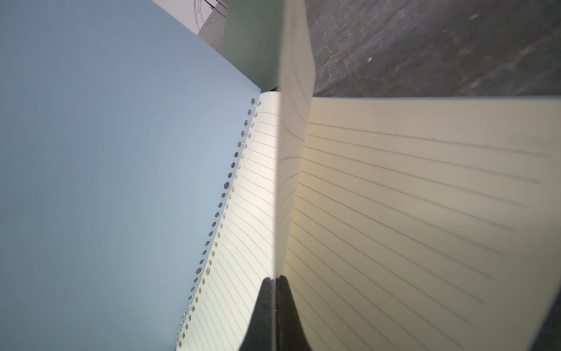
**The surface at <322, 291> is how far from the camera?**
approximately 11.2 cm

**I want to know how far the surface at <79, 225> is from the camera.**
approximately 12.2 cm

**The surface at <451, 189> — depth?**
approximately 8.1 cm

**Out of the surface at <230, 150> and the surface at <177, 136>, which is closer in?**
the surface at <177, 136>

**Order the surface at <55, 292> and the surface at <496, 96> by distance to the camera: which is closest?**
the surface at <496, 96>

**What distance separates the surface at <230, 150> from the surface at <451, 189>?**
approximately 14.9 cm

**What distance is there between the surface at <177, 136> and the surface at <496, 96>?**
approximately 16.9 cm

